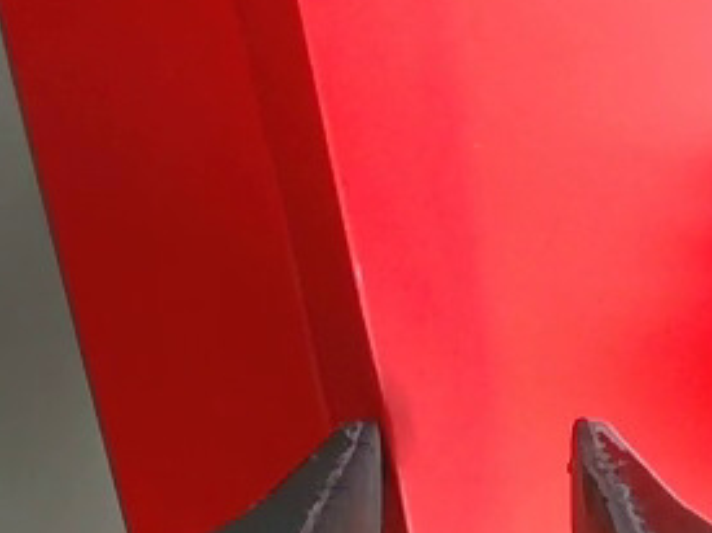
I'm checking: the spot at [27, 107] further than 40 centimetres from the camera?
no

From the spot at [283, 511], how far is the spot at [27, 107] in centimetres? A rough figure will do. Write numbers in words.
ten centimetres

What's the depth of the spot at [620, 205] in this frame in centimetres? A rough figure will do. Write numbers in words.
twenty-two centimetres

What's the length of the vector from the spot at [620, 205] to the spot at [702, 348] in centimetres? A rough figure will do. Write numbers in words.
six centimetres

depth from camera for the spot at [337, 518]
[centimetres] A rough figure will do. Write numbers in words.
eleven centimetres

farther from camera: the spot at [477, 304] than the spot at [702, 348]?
no

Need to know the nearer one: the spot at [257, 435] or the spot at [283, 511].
the spot at [283, 511]

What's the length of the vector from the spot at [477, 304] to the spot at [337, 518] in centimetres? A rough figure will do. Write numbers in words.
seven centimetres

